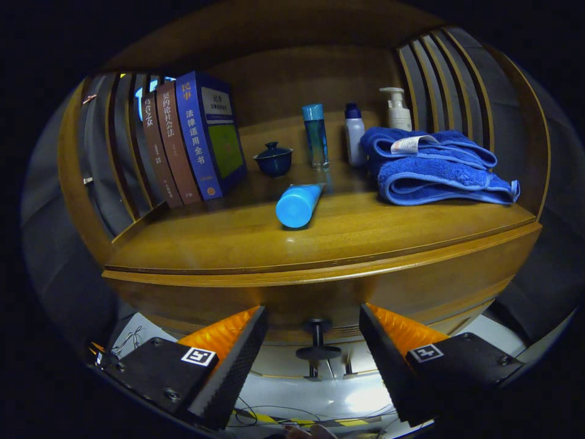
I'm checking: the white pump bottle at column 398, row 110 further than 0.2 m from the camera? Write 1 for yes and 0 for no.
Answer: 1
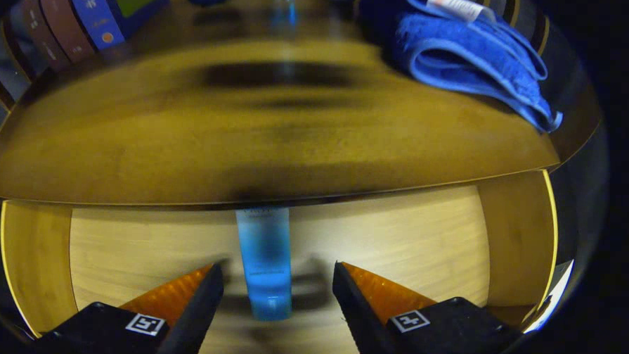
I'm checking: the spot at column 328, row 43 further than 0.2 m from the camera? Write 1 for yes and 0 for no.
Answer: 0
